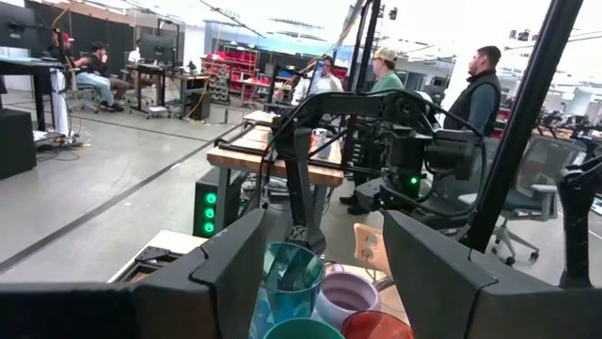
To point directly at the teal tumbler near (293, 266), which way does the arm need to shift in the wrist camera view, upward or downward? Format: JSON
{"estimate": "down"}
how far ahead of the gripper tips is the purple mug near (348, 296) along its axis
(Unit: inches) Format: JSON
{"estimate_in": 9.2}
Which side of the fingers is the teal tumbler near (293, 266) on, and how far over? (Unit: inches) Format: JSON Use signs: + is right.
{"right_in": -0.9}
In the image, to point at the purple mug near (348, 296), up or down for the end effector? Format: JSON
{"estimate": "down"}
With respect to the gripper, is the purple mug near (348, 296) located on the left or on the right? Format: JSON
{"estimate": "right"}
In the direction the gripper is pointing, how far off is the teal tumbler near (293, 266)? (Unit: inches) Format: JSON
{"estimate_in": 8.4}
